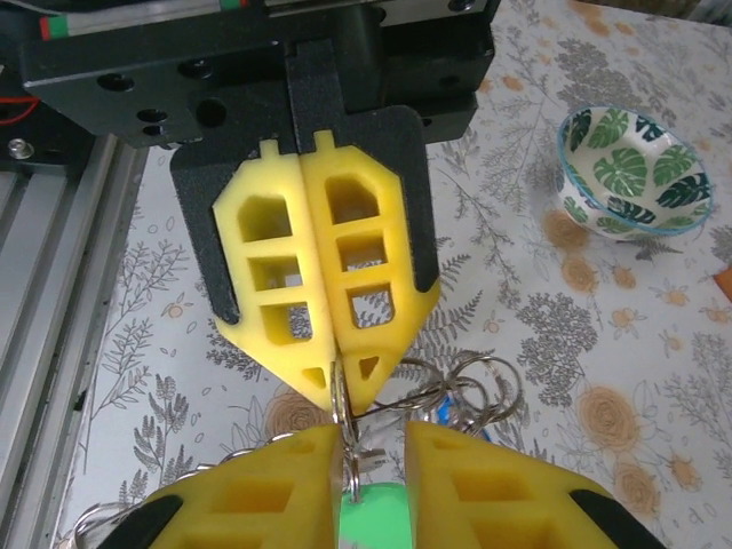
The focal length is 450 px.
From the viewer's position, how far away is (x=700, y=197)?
0.329 meters

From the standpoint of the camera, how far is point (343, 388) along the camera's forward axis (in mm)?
103

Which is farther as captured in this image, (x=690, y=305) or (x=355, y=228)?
(x=690, y=305)

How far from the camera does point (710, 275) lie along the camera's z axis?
0.363 metres

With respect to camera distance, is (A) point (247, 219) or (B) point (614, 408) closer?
(A) point (247, 219)

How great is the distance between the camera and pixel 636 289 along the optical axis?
34.1 centimetres

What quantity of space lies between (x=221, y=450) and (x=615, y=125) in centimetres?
37.5

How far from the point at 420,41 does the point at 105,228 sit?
260 millimetres

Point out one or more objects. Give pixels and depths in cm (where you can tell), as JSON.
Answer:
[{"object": "leaf-patterned bowl", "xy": [628, 172], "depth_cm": 37.5}, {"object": "green key", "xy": [374, 518]}]

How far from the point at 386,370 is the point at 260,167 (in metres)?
0.053

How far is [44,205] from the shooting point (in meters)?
0.286

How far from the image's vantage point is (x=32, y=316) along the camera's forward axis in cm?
25.2

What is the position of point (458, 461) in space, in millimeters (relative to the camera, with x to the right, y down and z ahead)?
(14, 30, 72)

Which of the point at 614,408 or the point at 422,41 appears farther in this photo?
the point at 614,408

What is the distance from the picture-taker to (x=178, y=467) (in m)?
0.228

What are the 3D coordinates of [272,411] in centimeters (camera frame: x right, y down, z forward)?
(-5.4, 7.7, 25.0)

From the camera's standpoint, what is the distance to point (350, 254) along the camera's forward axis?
104 mm

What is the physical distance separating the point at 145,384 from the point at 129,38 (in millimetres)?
204
